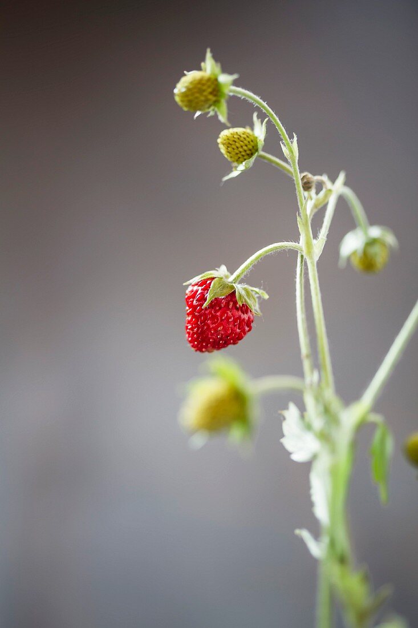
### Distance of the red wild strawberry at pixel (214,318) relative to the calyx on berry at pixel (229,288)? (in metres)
Around 0.006 meters

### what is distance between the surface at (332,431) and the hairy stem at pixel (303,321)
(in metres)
Around 0.023 meters

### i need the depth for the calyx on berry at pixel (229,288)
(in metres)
Around 0.150 meters

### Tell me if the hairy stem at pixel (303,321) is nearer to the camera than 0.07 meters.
No

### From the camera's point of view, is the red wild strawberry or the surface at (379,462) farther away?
The red wild strawberry

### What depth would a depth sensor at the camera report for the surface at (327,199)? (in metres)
Around 0.137 meters

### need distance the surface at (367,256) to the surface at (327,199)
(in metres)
Around 0.013 meters

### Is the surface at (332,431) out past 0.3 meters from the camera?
No

